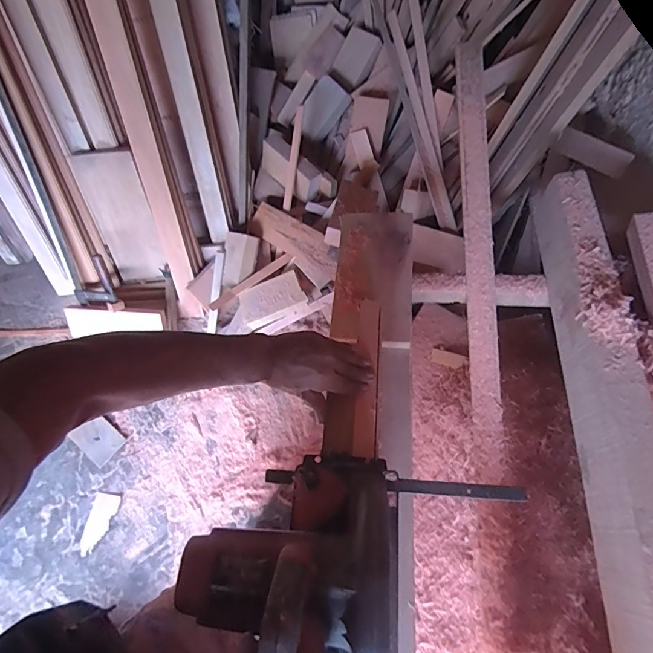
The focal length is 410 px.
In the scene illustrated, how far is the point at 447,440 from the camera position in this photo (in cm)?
111.8

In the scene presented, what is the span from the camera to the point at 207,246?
4.779 feet

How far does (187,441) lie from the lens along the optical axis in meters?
1.314

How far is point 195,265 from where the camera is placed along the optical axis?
4.661 feet

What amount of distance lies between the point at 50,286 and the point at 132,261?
42.8 cm

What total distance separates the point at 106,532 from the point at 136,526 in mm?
87

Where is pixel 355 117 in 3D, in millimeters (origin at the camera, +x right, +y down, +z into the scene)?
(98, -711, 1401)

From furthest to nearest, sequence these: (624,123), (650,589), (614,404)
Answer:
1. (624,123)
2. (614,404)
3. (650,589)

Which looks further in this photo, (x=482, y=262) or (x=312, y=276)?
(x=312, y=276)

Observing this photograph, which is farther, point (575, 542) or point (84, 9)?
point (84, 9)

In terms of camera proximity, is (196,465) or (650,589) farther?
(196,465)

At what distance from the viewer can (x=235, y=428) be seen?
1.319 m

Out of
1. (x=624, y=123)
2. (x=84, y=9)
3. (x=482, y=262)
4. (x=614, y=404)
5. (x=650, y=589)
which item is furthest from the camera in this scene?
(x=84, y=9)

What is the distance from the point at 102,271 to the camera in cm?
132.8

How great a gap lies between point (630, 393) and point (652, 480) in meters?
0.125

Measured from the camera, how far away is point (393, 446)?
2.120 feet

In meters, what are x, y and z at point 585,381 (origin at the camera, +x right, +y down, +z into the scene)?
(0.437, 0.092, 0.694)

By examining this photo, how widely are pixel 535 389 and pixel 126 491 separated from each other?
1204 mm

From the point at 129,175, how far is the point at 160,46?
394 millimetres

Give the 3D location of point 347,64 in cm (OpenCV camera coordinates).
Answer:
(7.8, -95.1, 149.7)

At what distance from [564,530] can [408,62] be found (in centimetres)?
146.1

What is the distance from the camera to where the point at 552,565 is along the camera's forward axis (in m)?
0.888

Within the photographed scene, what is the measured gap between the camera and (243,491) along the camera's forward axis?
1.244 metres
